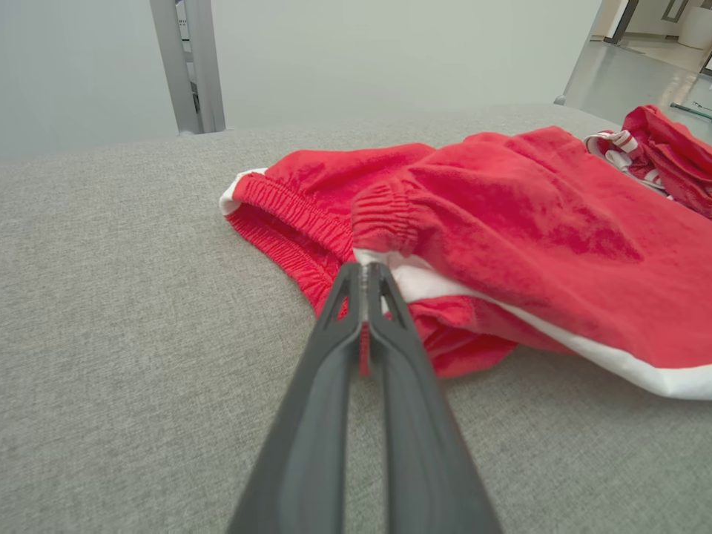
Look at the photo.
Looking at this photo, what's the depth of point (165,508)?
about 12.1 cm
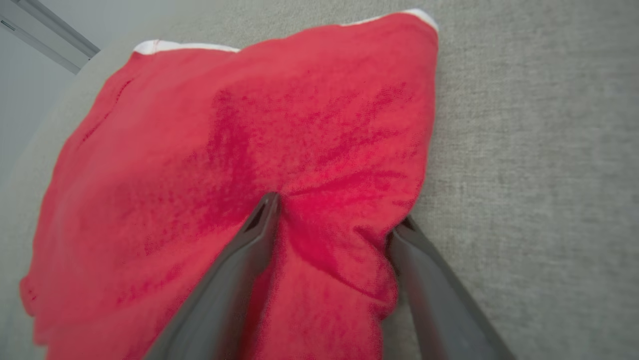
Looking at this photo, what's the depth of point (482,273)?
about 7.7 cm
